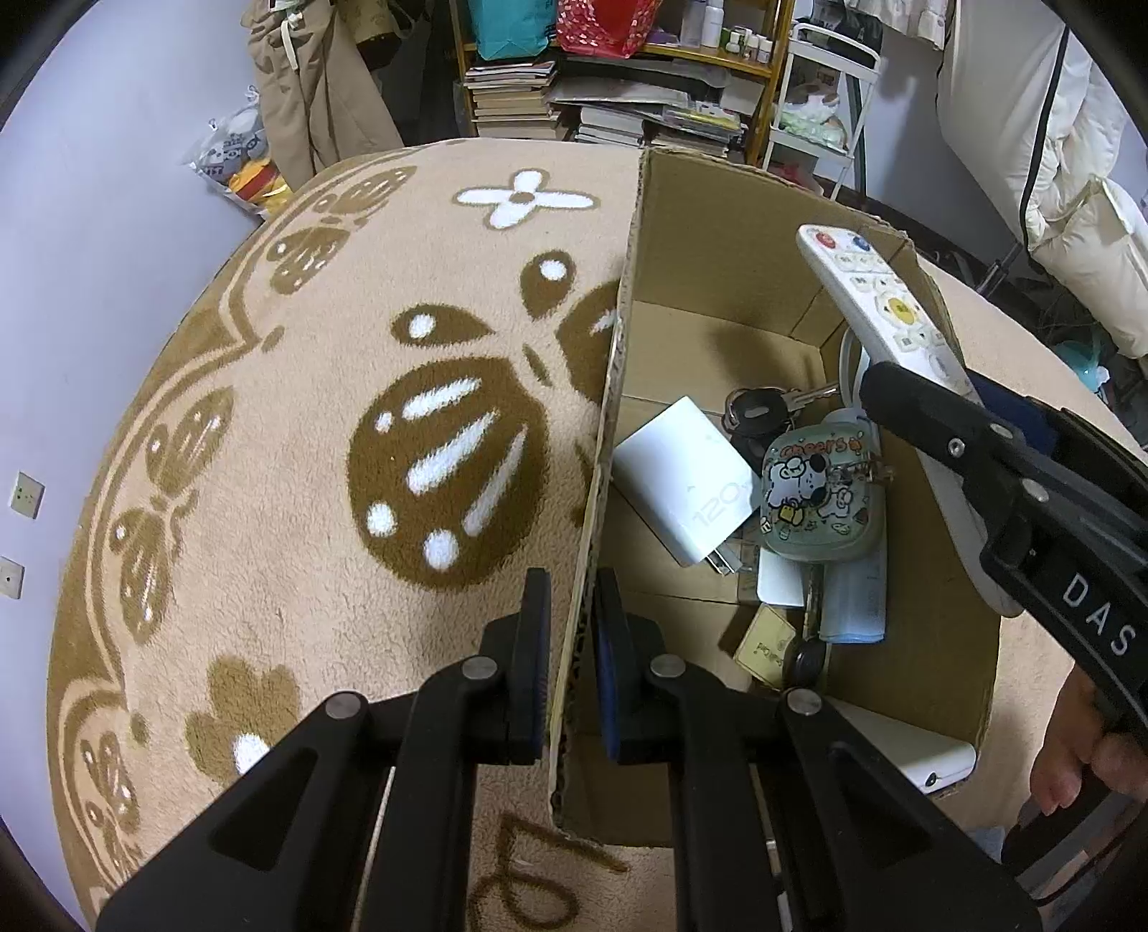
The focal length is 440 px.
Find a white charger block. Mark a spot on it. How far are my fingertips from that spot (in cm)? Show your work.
Where the fingertips would meet: at (567, 583), depth ≈ 13.1 cm
White charger block: at (679, 474), depth ≈ 18.6 cm
Ahead = object depth - fingertip depth = 18.6 - 13.1 = 5.5 cm
Right of the fingertips ≈ 4.8 cm
Down from the fingertips ≈ -3.2 cm
Distance = sqrt(ahead^2 + right^2 + down^2) = sqrt(5.5^2 + 4.8^2 + (-3.2)^2) = 8.0 cm
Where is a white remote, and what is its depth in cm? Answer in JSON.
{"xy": [879, 305], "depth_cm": 11.0}
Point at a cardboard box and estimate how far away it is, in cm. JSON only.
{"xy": [723, 305], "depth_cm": 24.0}
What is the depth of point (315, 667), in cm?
17.8
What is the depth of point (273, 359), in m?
0.251
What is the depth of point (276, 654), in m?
0.178
